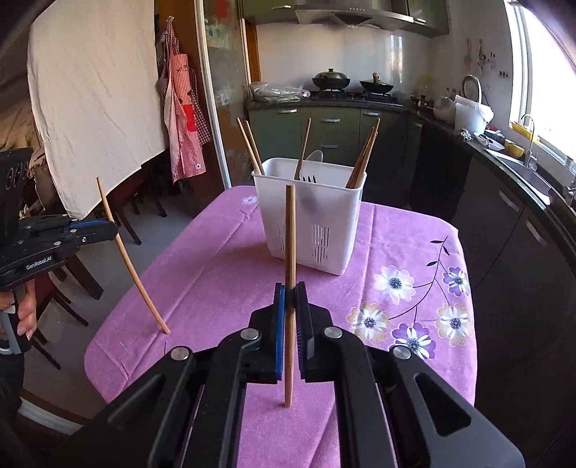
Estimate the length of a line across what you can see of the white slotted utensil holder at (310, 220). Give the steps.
Actual span ≈ 14.0 cm
Edges: (256, 199), (357, 224)
Apparent span = √((357 − 256)² + (224 − 199)²) = 104 px
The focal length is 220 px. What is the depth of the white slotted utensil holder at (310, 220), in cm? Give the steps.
Distance = focal length × actual span ÷ apparent span = 220 × 14.0 ÷ 104 = 29.6 cm
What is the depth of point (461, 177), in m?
0.799
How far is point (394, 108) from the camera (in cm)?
133.7
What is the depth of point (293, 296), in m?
0.115
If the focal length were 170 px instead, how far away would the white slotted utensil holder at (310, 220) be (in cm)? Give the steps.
Distance = focal length × actual span ÷ apparent span = 170 × 14.0 ÷ 104 = 22.9 cm
